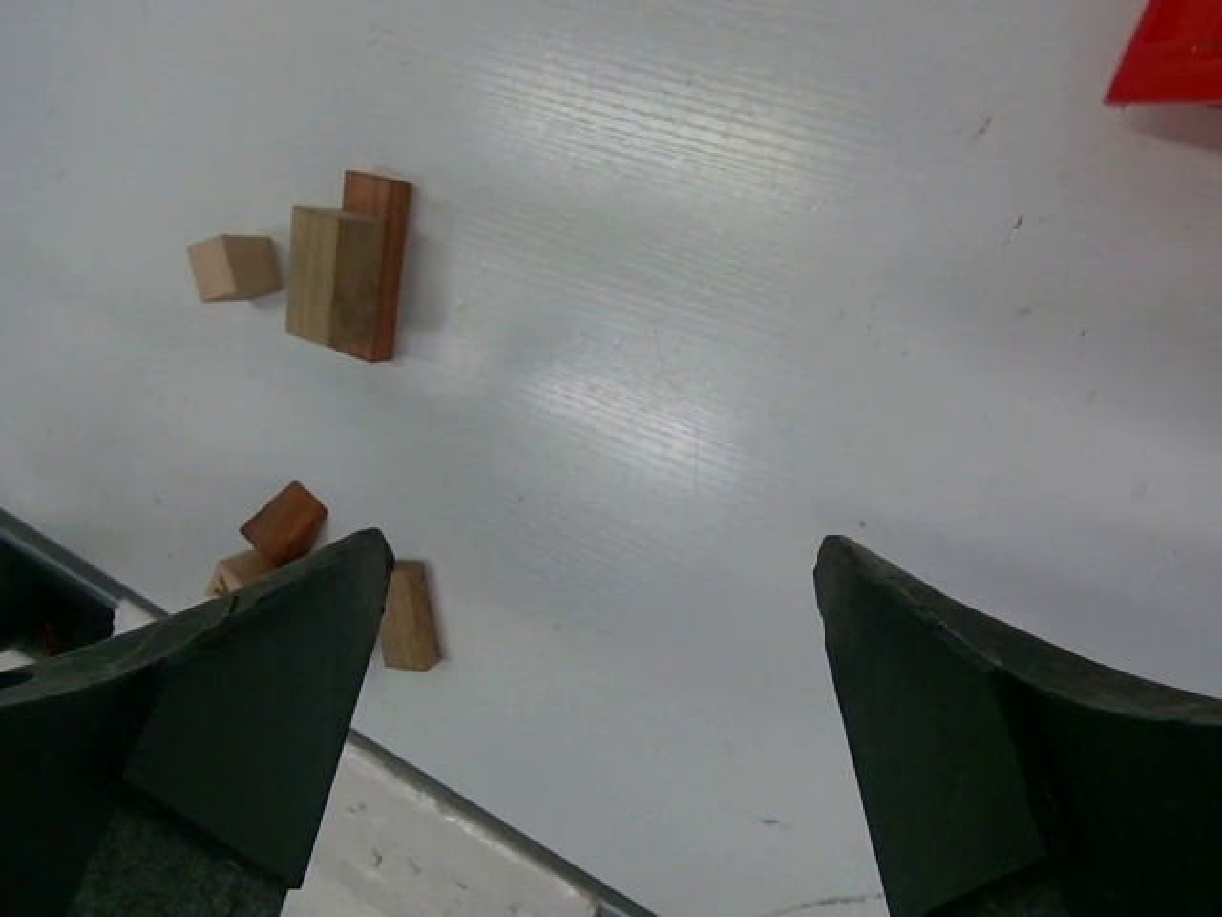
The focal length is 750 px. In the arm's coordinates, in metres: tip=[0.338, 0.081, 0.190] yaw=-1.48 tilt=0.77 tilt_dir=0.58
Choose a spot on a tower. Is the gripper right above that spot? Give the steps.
Tower: at (350, 283)
Going straight down, the gripper lands at: (799, 413)
Gap right in the picture ≈ -0.201 m
Gap up in the picture ≈ 0.053 m
Picture right, in the arm's axes = (cos(yaw), sin(yaw)) = (cos(-1.48), sin(-1.48)) = (0.091, -0.996)
Picture up, in the arm's axes = (-sin(yaw), cos(yaw)) = (0.996, 0.091)
Move = gap right × picture right + gap up × picture up = -0.201 × (0.091, -0.996) + 0.053 × (0.996, 0.091) = (0.034, 0.205) m
New position = tip + move = (0.338, 0.081) + (0.034, 0.205) = (0.372, 0.286) m
Length of the move = √(0.034² + 0.205²) = 0.208 m
Lined up (within 0.02 m)? 0.208 ≥ 0.02, so no
